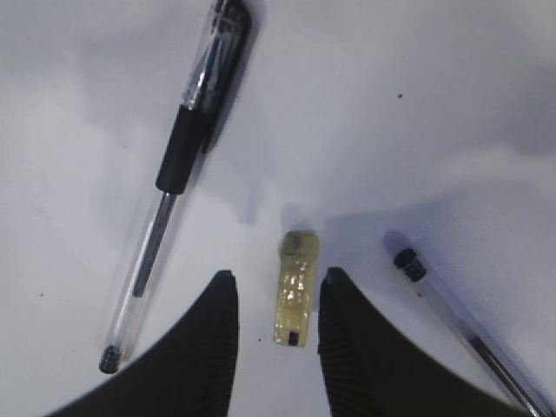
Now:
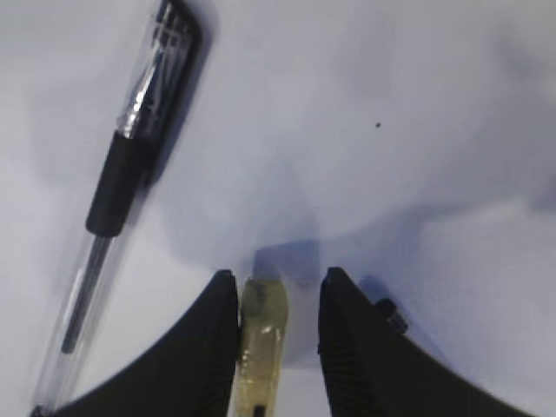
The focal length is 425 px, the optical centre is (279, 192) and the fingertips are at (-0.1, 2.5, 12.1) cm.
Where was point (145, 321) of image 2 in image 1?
[203, 268]
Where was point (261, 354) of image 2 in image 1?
[296, 284]
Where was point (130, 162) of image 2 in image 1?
[192, 131]
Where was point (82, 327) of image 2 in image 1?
[151, 273]
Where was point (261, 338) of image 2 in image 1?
[297, 271]
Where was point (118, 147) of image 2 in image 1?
[183, 118]
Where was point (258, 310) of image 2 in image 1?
[294, 251]
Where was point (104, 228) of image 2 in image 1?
[171, 187]
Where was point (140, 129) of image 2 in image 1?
[201, 103]
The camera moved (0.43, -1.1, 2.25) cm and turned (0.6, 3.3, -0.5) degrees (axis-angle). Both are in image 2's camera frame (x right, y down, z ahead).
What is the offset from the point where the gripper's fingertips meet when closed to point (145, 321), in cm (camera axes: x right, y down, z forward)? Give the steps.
Same point in image 1: (203, 268)
Lens distortion: small
Without the rotation = (203, 268) rotated by (-0.6, -3.3, 0.5) degrees = (177, 273)
Shift in y = 273 − 321 = -48 px
Pixels from centre = 273 − 192 = 81 px
Depth = (focal length × move down − pixels from centre × move ahead) ÷ shift = (425 × (-1.1) − 81 × 2.25) ÷ (-48) = (-467.5 − 182.25) ÷ (-48) = -649.75 ÷ (-48) = 13.5 cm
Right of the camera = (x − centre x) × depth ÷ focal length = (145 − 279) × 13.5 ÷ 425 = -4.3 cm
Down from the camera = (y − centre y) × depth ÷ focal length = (321 − 192) × 13.5 ÷ 425 = 4.1 cm
From the fingertips = (right, down, depth) − fingertips = (-4.3, 4.1, 13.5) − (-0.1, 2.5, 12.1) = (-4.2, 1.6, 1.4) cm
Between the fingers? no
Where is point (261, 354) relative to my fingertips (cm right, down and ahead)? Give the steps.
Same point in image 1: (296, 284)
Lens distortion: small
Without the rotation = (296, 284) rotated by (-0.6, -3.3, 0.5) degrees = (271, 289)
Shift in y = 289 − 354 = -65 px
Pixels from centre = 289 − 192 = 97 px
Depth = (focal length × move down − pixels from centre × move ahead) ÷ shift = (425 × (-1.1) − 97 × 2.25) ÷ (-65) = (-467.5 − 218.25) ÷ (-65) = -685.75 ÷ (-65) = 10.6 cm
Right of the camera = (x − centre x) × depth ÷ focal length = (261 − 279) × 10.6 ÷ 425 = -0.4 cm
Down from the camera = (y − centre y) × depth ÷ focal length = (354 − 192) × 10.6 ÷ 425 = 4.0 cm
From the fingertips = (right, down, depth) − fingertips = (-0.4, 4.0, 10.6) − (-0.1, 2.5, 12.1) = (-0.3, 1.5, -1.5) cm
Between the fingers? yes
